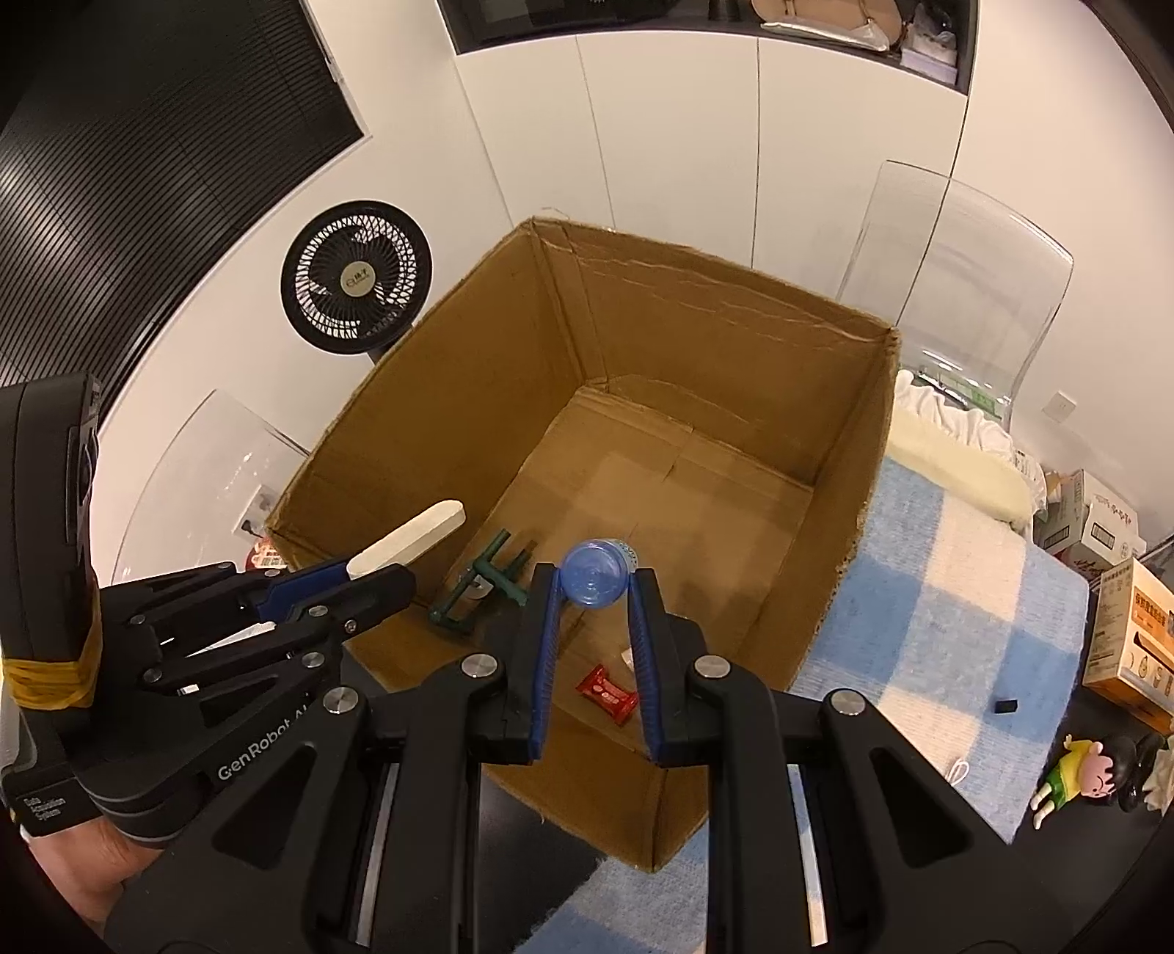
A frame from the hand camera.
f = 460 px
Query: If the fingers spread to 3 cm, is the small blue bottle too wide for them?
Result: No.
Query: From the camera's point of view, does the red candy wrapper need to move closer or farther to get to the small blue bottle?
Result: closer
